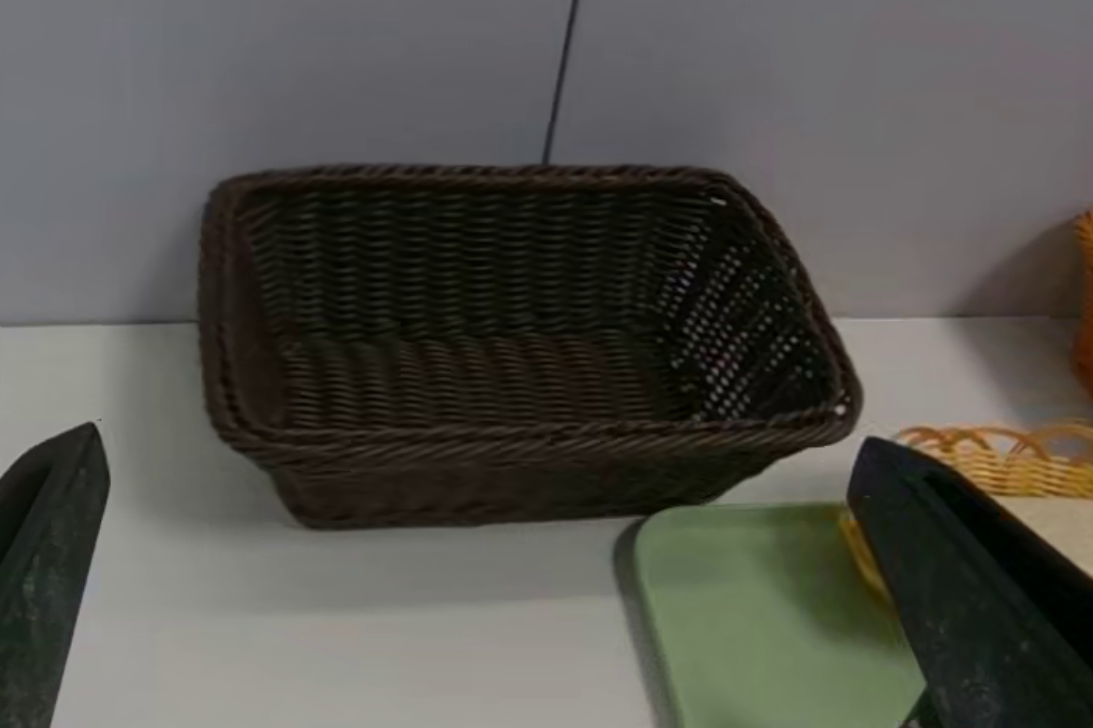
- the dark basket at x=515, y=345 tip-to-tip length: 29 centimetres
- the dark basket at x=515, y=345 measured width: 19 centimetres
